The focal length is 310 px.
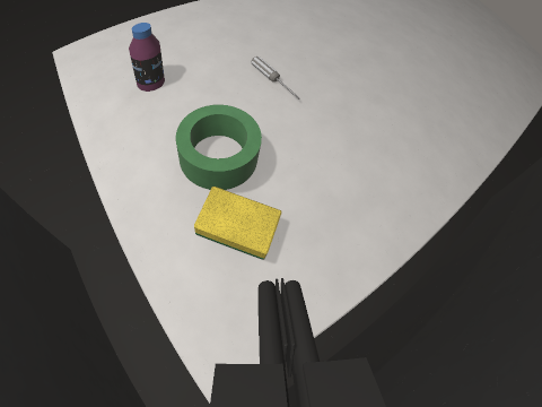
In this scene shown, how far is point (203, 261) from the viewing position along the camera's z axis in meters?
0.37

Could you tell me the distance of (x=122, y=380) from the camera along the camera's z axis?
911 millimetres

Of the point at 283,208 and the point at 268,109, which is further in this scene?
the point at 268,109

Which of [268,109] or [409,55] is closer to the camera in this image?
[268,109]

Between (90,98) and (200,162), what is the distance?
27.4 centimetres

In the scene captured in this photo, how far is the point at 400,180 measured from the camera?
475mm

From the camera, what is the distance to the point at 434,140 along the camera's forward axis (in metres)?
0.54

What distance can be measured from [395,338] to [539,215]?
0.59 meters

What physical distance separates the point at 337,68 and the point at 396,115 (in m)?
0.15

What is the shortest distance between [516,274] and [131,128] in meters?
0.85

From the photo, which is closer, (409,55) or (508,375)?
(508,375)

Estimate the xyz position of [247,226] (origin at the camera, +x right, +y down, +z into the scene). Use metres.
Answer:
(-0.027, 0.028, 0.370)

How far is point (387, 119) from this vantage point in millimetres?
536

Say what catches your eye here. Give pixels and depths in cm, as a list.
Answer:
- screwdriver (268,71): 51.9 cm
- bottle (146,58): 42.0 cm
- sponge (237,223): 37.0 cm

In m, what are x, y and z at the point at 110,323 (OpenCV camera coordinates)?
(-0.642, 0.490, 1.079)

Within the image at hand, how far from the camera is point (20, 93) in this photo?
5.033 feet

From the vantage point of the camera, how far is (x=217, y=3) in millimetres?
647

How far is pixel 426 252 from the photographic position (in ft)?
4.76
